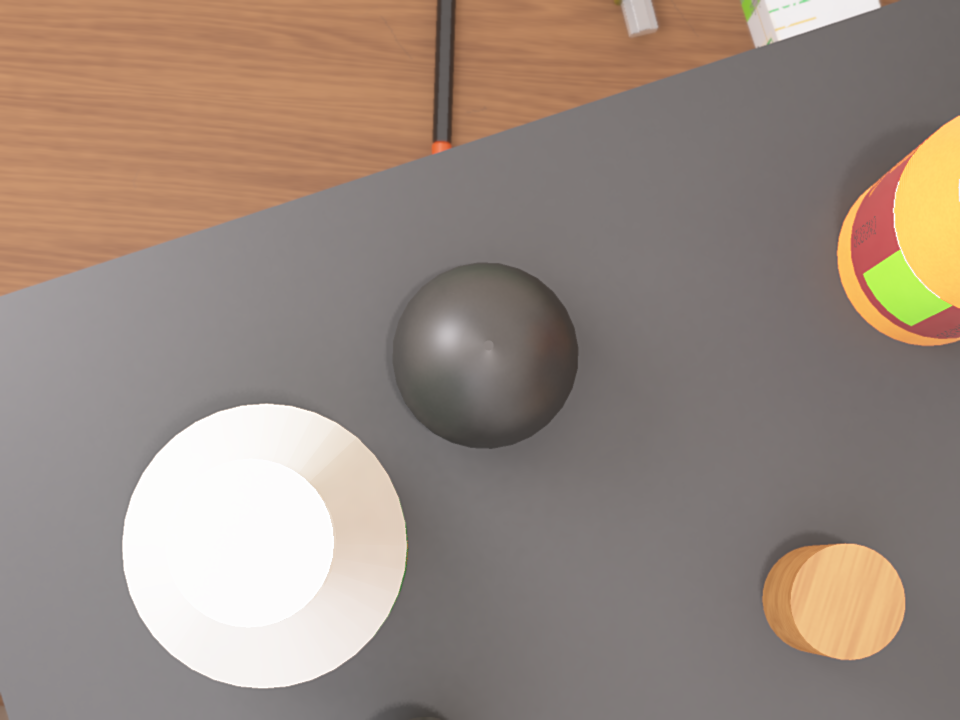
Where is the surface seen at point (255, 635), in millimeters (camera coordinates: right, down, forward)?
(-42, 52, 380)

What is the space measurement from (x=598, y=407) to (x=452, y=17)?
1.305ft

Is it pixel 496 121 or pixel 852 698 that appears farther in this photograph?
pixel 496 121

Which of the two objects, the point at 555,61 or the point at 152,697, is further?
the point at 555,61

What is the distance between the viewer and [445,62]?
0.849m

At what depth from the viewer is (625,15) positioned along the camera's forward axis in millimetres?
853

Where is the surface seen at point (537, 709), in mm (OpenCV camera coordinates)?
(14, 83, 480)

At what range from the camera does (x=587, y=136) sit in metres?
0.495

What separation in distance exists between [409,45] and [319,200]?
37.8 centimetres

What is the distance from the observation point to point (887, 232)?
1.448 ft

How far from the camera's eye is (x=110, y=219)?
84.5 cm

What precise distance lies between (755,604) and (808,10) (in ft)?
1.301

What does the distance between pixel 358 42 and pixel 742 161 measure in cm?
38.8

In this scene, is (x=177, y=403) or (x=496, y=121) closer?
(x=177, y=403)

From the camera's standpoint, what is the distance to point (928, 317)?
1.490 feet

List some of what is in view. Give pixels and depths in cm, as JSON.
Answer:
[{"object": "ball", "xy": [485, 355], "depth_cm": 44.5}, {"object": "cylinder", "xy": [834, 600], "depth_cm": 44.8}]

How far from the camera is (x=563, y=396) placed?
1.506 ft

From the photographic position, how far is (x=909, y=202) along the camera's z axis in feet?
1.391
